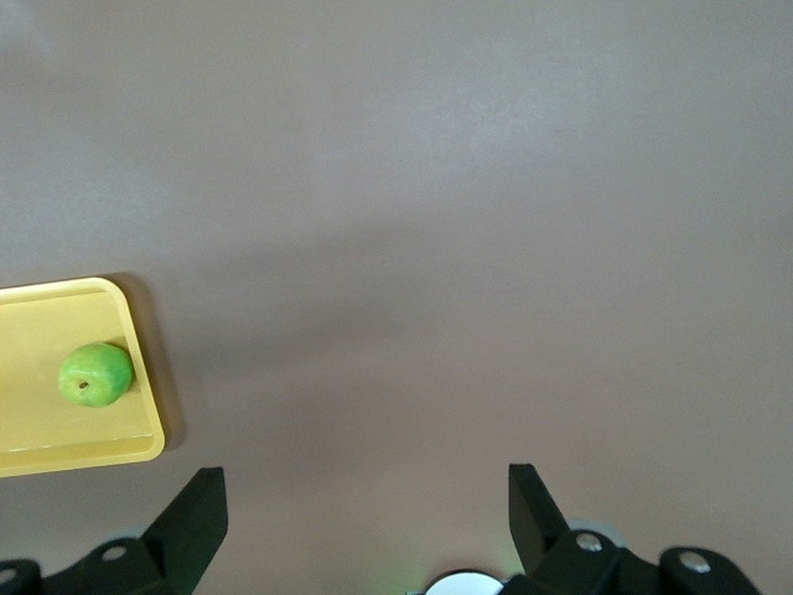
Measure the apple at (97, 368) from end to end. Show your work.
Real span ~ 7.9 cm
Opposite edges: (85, 404), (106, 343)
Apparent span = sqrt((106 - 85)**2 + (404 - 343)**2) = 65 px
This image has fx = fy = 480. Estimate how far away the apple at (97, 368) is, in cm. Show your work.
Depth = focal length * real span / apparent span = 480 * 7.9 / 65 = 58.3 cm
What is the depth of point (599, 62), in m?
0.550
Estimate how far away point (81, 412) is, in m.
0.675
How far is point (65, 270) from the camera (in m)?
0.628
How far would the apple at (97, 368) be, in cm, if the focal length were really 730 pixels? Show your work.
Depth = focal length * real span / apparent span = 730 * 7.9 / 65 = 88.7 cm
